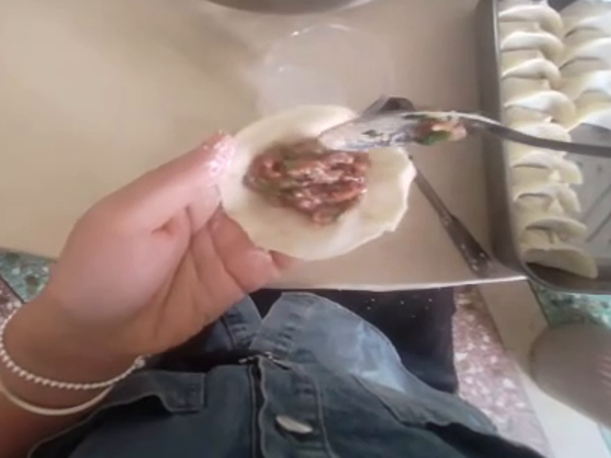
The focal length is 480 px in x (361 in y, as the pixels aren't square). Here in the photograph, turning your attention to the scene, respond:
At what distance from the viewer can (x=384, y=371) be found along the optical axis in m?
0.447

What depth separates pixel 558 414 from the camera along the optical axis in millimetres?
1278

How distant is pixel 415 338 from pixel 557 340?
2.852 ft

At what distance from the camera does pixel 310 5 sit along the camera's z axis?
26.1 centimetres

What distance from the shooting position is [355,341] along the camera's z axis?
456mm

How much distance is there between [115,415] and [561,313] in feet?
4.002

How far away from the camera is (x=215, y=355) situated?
0.380 metres

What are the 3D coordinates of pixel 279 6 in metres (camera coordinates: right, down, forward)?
(-0.013, -0.171, 0.257)

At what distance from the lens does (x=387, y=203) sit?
181 mm

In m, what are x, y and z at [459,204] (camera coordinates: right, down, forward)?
(0.091, -0.023, 0.322)

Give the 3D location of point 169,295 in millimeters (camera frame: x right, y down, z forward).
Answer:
(-49, 31, 172)

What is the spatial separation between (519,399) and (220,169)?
1.291m

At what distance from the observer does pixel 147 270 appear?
14.9cm

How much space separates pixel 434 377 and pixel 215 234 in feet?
1.392

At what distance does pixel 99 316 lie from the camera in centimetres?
14.8

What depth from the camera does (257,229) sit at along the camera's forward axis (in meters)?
0.179

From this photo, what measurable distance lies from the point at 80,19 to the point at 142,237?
0.757ft

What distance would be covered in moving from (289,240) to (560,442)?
1353mm
